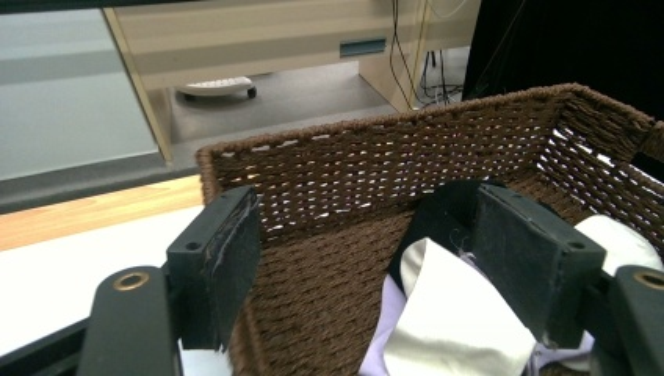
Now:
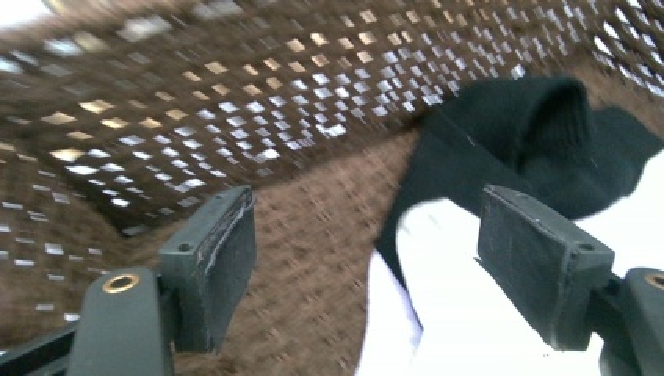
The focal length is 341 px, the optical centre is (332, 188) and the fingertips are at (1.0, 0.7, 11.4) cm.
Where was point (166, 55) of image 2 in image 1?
[292, 156]
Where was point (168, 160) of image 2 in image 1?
[272, 211]
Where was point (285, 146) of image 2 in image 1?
[335, 212]
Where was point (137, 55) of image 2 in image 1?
[281, 155]
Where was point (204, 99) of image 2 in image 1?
[301, 178]
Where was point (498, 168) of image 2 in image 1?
[461, 228]
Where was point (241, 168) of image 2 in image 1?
[305, 221]
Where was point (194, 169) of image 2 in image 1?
[282, 219]
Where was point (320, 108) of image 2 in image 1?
[359, 191]
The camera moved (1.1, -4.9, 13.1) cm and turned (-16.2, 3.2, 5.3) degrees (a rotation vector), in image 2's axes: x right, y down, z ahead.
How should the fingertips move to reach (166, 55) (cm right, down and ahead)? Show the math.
Same point in image 1: (292, 156)
Lens distortion: small
Without the rotation = (292, 156) rotated by (16.2, -3.2, -5.3) degrees = (261, 58)
Parallax in x = 261 − 166 = 95 px
Pixels from centre = 261 − 332 = -71 px
Depth = (focal length × move right − pixels from centre × move ahead) ÷ parallax = (341 × 1.1 − (-71) × 13.1) ÷ 95 = (375.1 − (-930.1)) ÷ 95 = 1305.2 ÷ 95 = 13.7 cm
Right of the camera = (x − centre x) × depth ÷ focal length = (166 − 332) × 13.7 ÷ 341 = -6.7 cm
Down from the camera = (y − centre y) × depth ÷ focal length = (55 − 188) × 13.7 ÷ 341 = -5.3 cm
Offset = (right, down, depth) − fingertips = (-6.7, -5.3, 13.7) − (1.0, 0.7, 11.4) = (-7.7, -6.0, 2.3) cm
Between the fingers? no
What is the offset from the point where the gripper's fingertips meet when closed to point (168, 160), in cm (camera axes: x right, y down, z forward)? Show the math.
Same point in image 1: (272, 211)
Lens distortion: small
Without the rotation = (272, 211) rotated by (16.2, -3.2, -5.3) degrees = (249, 120)
Parallax in x = 249 − 168 = 81 px
Pixels from centre = 249 − 332 = -83 px
Depth = (focal length × move right − pixels from centre × move ahead) ÷ parallax = (341 × 1.1 − (-83) × 13.1) ÷ 81 = (375.1 − (-1087.3)) ÷ 81 = 1462.4 ÷ 81 = 18.1 cm
Right of the camera = (x − centre x) × depth ÷ focal length = (168 − 332) × 18.1 ÷ 341 = -8.7 cm
Down from the camera = (y − centre y) × depth ÷ focal length = (160 − 188) × 18.1 ÷ 341 = -1.5 cm
Offset = (right, down, depth) − fingertips = (-8.7, -1.5, 18.1) − (1.0, 0.7, 11.4) = (-9.7, -2.2, 6.7) cm
Between the fingers? no
